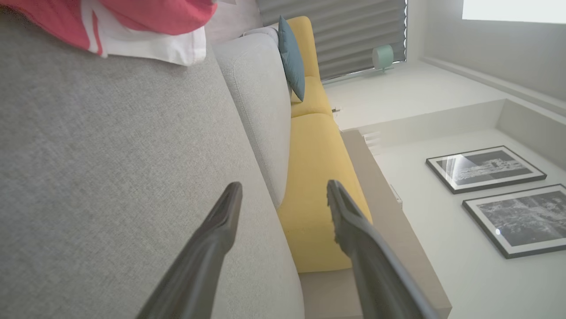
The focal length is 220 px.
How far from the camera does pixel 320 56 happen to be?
351.0cm

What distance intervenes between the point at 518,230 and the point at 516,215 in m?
0.122

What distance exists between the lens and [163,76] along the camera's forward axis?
0.210m

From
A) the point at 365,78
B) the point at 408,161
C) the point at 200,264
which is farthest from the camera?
the point at 365,78

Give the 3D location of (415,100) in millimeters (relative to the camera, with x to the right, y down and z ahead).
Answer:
(1371, -711, 2198)

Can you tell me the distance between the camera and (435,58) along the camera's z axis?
3162 millimetres

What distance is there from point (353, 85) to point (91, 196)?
3.382 meters

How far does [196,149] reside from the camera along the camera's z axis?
0.798ft

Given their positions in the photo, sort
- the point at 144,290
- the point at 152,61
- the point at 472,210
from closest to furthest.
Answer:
the point at 144,290, the point at 152,61, the point at 472,210

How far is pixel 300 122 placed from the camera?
63.21 inches

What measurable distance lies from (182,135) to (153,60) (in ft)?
0.246

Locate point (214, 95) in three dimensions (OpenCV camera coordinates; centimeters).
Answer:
(-10.3, -11.1, 32.1)

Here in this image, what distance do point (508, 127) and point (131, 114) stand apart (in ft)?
9.046

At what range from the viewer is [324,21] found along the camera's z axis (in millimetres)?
3237

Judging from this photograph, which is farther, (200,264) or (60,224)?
(60,224)

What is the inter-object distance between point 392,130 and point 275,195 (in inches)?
66.21

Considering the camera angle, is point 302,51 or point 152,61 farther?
point 302,51

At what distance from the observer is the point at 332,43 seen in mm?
3398

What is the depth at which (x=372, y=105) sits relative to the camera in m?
2.340

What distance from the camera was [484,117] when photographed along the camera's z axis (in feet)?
6.329

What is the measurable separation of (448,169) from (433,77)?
1627 mm

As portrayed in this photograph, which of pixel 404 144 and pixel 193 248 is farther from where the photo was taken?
pixel 404 144

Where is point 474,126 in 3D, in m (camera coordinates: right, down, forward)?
(1.806, -0.407, 1.975)
